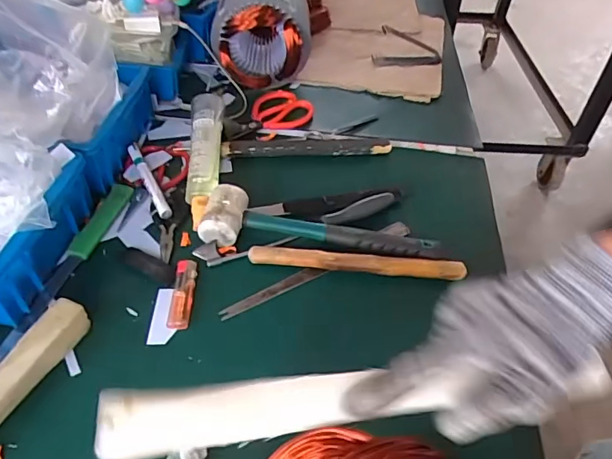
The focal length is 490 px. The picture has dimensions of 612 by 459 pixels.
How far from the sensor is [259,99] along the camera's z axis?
30.84 inches

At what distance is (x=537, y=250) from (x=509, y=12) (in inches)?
46.02

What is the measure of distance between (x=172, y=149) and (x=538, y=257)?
1.41 m

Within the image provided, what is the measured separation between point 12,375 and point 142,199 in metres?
0.26

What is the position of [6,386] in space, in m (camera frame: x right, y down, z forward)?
(-0.266, 0.139, 0.437)

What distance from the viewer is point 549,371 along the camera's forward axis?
0.916 ft

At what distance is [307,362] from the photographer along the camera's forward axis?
0.55 m

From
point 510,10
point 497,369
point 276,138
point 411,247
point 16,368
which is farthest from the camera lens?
point 510,10

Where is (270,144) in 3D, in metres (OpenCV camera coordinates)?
(-0.051, -0.123, 0.713)

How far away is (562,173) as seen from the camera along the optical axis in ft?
5.66

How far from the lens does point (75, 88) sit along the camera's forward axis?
0.64m

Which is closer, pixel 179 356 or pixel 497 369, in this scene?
pixel 497 369

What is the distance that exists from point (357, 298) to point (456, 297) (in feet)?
0.83

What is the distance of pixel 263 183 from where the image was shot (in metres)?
0.71

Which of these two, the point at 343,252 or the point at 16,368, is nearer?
the point at 16,368

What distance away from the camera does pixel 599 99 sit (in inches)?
58.98

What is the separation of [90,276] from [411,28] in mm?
787

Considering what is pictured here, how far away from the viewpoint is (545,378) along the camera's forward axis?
0.28 m

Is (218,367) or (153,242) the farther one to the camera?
(153,242)

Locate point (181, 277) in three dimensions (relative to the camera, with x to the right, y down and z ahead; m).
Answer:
(-0.139, 0.054, 0.549)

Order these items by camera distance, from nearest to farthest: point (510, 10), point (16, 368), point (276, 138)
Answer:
point (16, 368)
point (276, 138)
point (510, 10)

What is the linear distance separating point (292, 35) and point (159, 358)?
0.51m

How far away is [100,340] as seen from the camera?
504 mm
